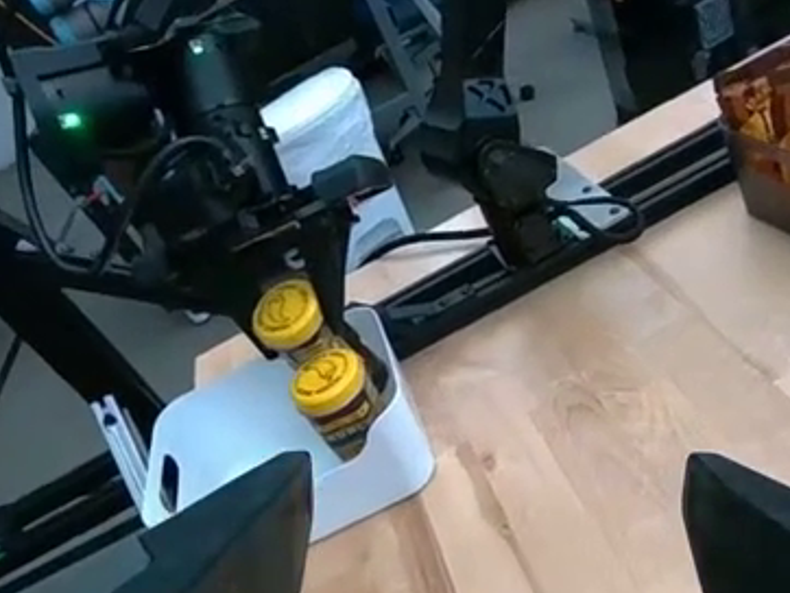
### how much do we shift the wrist sideways to center the fingers on the yellow-lidded spice jar located at (332, 389)
72 millimeters to the left

### would 200 millimeters of forward travel leave the gripper short of the yellow-lidded spice jar located at (332, 389)
(yes/no)
yes

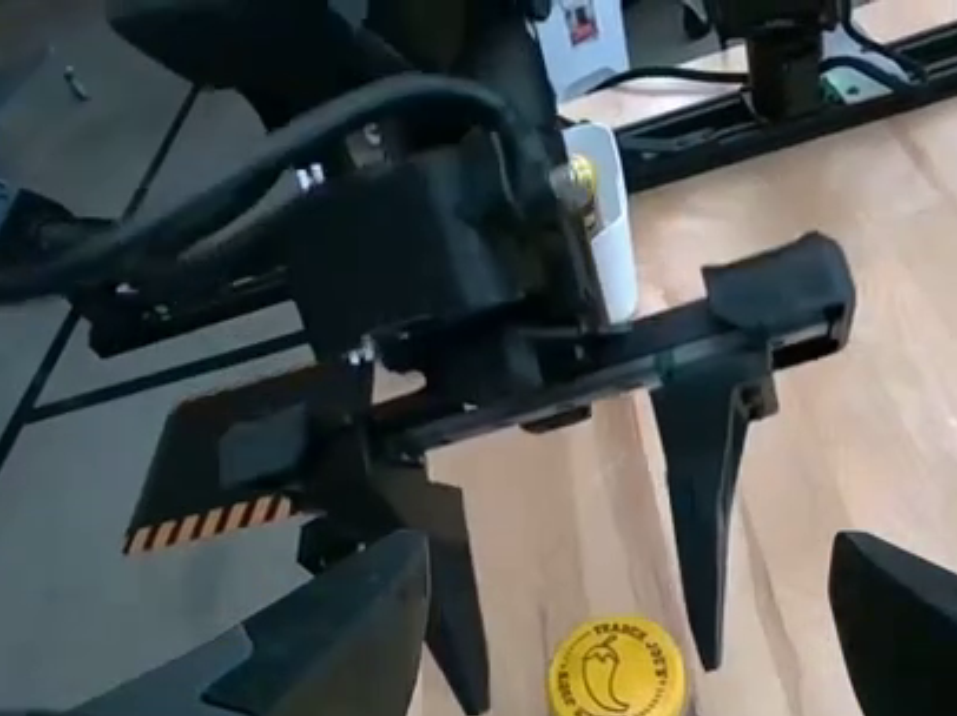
### would 80 millimeters of forward travel leave the gripper short of the yellow-lidded spice jar located at (618, 686)
(yes/no)
yes

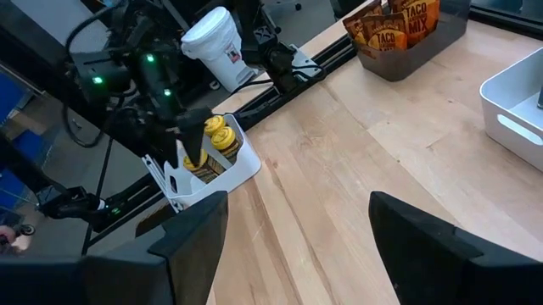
### would 580 millimeters of forward travel leave the gripper short of the yellow lid located at (223, 138)
(yes/no)
no

